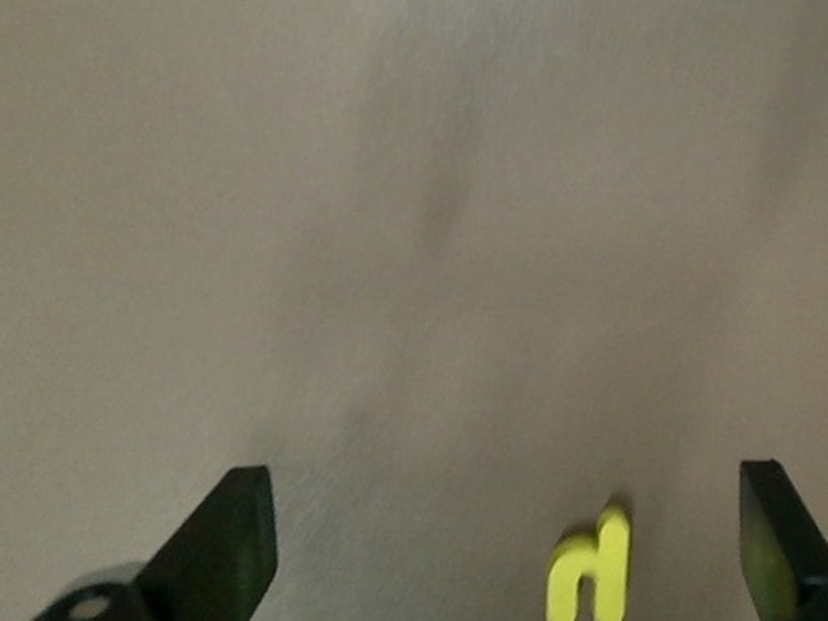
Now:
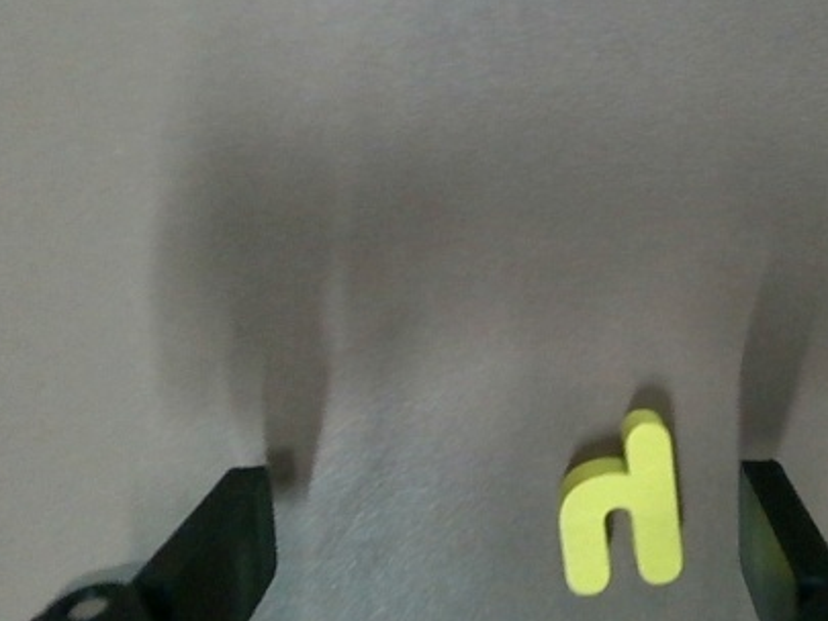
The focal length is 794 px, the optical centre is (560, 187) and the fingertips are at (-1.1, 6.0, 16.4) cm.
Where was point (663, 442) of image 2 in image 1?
[624, 532]
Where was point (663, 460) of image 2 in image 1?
[622, 545]
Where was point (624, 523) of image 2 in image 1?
[589, 586]
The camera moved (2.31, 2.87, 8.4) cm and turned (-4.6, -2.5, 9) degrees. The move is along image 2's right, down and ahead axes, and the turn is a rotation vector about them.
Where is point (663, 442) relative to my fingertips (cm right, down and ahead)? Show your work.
Same point in image 1: (624, 532)
Lens distortion: small
Without the rotation = (624, 532) rotated by (4.6, 2.5, -9) degrees = (704, 444)
Parallax in x = 704 - 663 = 41 px
Pixels from centre = 704 - 560 = 144 px
Depth = (focal length * move right - pixels from centre * move ahead) / parallax = (794 * 2.31 - 144 * 8.4) / 41 = (1834.14 - 1209.6) / 41 = 624.54 / 41 = 15.2 cm
Right of the camera = (x - centre x) * depth / focal length = (663 - 560) * 15.2 / 794 = 2.0 cm
Down from the camera = (y - centre y) * depth / focal length = (442 - 187) * 15.2 / 794 = 4.9 cm
Offset = (right, down, depth) - fingertips = (2.0, 4.9, 15.2) - (-1.1, 6.0, 16.4) = (3.1, -1.1, -1.2) cm
Between the fingers? maybe
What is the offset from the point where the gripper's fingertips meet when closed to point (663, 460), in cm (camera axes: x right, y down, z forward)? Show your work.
Same point in image 1: (622, 545)
Lens distortion: small
Without the rotation = (622, 545) rotated by (4.6, 2.5, -9) degrees = (703, 457)
Parallax in x = 703 - 663 = 40 px
Pixels from centre = 703 - 560 = 143 px
Depth = (focal length * move right - pixels from centre * move ahead) / parallax = (794 * 2.31 - 143 * 8.4) / 40 = (1834.14 - 1201.2) / 40 = 632.94 / 40 = 15.8 cm
Right of the camera = (x - centre x) * depth / focal length = (663 - 560) * 15.8 / 794 = 2.0 cm
Down from the camera = (y - centre y) * depth / focal length = (460 - 187) * 15.8 / 794 = 5.4 cm
Offset = (right, down, depth) - fingertips = (2.0, 5.4, 15.8) - (-1.1, 6.0, 16.4) = (3.1, -0.6, -0.6) cm
Between the fingers? maybe
